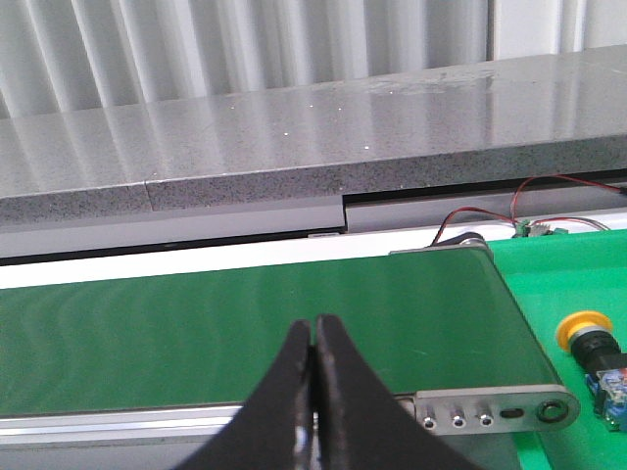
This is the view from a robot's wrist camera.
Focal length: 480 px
left or right to line up w/ the point at x=594, y=346?
=> Right
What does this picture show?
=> A flat dark green panel with a metallic edge sits in front of a speckled grey stone-like slab, with red wires and a black and yellow object on a brighter green surface at the right, and a blurry dark gripper part at the bottom.
